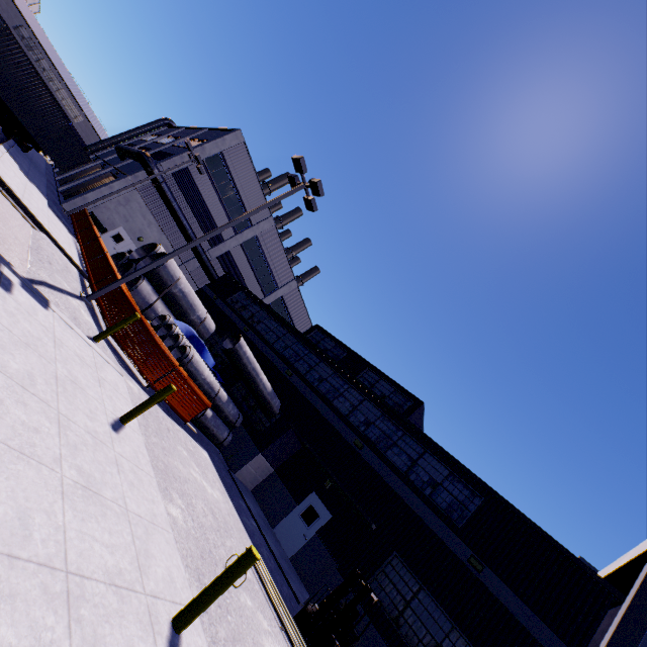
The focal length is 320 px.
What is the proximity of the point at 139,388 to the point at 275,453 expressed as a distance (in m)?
8.48

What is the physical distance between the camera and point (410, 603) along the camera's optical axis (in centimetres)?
1071

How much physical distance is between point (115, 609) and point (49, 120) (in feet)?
97.1

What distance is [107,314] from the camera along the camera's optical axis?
11.7m

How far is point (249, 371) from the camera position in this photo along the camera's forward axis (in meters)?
15.0

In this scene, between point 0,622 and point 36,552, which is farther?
point 36,552

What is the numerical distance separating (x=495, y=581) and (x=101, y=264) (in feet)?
64.6

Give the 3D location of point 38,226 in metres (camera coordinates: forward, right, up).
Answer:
(12.38, -10.89, 3.70)

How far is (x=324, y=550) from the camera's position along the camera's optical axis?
13992 millimetres

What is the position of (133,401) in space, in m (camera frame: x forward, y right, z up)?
(8.98, -5.26, -2.17)

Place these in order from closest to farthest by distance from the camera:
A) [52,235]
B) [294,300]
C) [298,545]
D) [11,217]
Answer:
[11,217]
[52,235]
[298,545]
[294,300]

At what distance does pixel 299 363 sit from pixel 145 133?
4227 centimetres

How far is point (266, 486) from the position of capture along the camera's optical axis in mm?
16625

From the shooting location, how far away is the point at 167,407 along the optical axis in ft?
40.0

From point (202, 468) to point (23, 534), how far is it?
8.82 m

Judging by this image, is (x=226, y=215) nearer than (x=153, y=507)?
No

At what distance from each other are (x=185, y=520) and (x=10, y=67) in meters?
25.7

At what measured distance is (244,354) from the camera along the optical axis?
1444cm

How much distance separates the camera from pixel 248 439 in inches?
653

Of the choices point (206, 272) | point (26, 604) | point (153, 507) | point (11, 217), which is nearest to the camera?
point (26, 604)

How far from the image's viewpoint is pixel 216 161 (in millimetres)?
28250

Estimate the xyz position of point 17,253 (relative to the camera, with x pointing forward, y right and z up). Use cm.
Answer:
(867, -820, 188)

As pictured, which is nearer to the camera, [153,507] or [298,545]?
[153,507]
